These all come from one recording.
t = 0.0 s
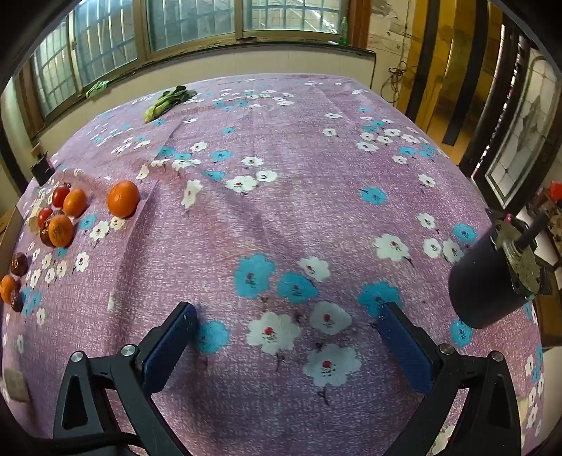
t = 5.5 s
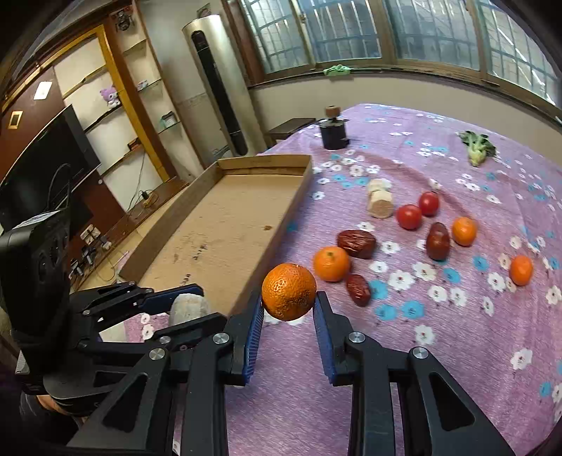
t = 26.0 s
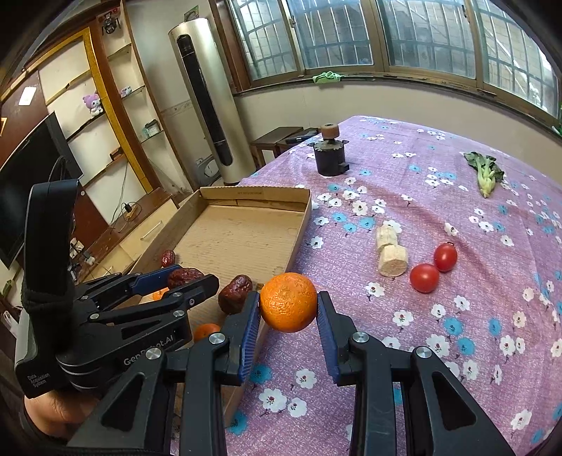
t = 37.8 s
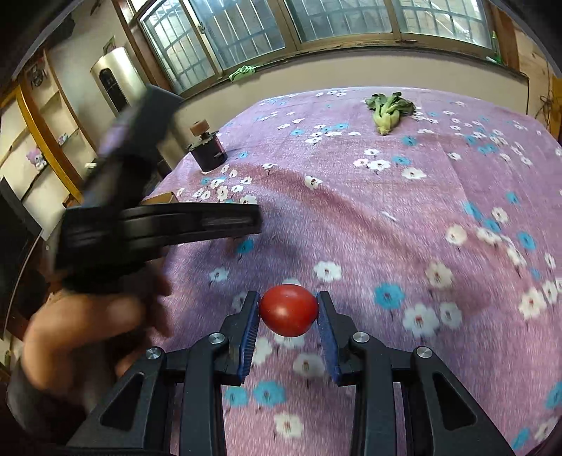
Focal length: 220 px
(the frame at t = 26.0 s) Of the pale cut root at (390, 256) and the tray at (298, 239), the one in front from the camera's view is the pale cut root.
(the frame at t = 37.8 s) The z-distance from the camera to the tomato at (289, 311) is 104 millimetres.
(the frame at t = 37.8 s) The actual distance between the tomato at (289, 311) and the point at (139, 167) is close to 103 millimetres.
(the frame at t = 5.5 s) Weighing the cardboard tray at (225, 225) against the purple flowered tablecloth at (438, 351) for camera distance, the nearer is the purple flowered tablecloth.
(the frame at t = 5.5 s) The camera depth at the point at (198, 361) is 63 millimetres.
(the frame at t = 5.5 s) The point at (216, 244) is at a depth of 287 millimetres.
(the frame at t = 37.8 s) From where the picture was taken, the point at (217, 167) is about 362 millimetres away.
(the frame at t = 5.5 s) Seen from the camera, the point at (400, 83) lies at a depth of 896 millimetres.
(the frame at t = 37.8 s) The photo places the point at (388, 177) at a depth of 207 millimetres.
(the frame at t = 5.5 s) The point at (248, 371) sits 69 millimetres from the camera.
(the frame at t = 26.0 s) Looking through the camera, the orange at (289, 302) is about 106 millimetres away.
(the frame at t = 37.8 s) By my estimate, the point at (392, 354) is 68 millimetres from the camera.
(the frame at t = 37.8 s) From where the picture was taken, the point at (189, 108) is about 1453 millimetres away.
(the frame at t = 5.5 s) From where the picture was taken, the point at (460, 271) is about 173 millimetres away.
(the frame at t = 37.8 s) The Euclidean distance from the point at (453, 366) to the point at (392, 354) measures 77 millimetres.
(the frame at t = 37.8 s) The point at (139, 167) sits 83 millimetres from the camera.
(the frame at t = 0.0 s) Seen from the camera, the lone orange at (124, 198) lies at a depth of 141 millimetres.
